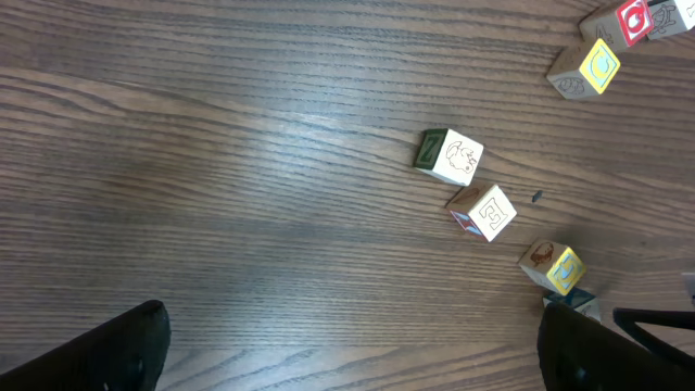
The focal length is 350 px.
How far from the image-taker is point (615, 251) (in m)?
0.330

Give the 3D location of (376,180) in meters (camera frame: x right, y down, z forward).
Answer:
(0.020, -0.011, 0.251)

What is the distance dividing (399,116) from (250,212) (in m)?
0.121

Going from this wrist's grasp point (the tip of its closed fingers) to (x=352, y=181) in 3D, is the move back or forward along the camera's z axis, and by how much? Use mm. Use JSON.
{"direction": "forward", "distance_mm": 151}

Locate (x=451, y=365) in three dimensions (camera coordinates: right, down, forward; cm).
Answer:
(8.6, 14.2, 29.4)

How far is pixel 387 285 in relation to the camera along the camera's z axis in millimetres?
266

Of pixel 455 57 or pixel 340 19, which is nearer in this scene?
pixel 340 19

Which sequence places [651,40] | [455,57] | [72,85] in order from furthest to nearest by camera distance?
[651,40] > [455,57] > [72,85]

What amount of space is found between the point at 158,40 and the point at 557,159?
12.08 inches

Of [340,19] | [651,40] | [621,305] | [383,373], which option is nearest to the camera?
[340,19]

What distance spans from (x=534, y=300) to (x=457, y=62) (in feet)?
0.705

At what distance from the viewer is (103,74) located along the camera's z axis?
19.6 cm

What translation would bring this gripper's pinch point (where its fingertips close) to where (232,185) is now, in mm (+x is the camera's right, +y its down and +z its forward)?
(-73, -41, 129)

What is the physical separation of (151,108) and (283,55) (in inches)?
3.34

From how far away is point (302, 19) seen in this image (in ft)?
0.729

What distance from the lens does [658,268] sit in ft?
1.150

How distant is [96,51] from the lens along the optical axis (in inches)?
7.61

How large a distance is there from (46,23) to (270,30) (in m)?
0.117

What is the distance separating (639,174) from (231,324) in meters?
0.376

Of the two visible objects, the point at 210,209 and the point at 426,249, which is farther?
the point at 426,249

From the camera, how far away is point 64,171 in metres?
0.197

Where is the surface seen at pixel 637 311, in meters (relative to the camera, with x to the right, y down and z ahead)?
(0.243, 0.096, 0.293)

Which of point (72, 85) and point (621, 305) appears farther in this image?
point (621, 305)

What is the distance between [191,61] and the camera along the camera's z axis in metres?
0.208

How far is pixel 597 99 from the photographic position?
29.9 centimetres

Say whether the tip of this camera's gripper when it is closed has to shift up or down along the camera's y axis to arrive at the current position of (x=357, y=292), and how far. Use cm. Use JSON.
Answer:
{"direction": "down", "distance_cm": 3.7}

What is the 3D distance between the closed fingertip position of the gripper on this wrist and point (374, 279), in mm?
171
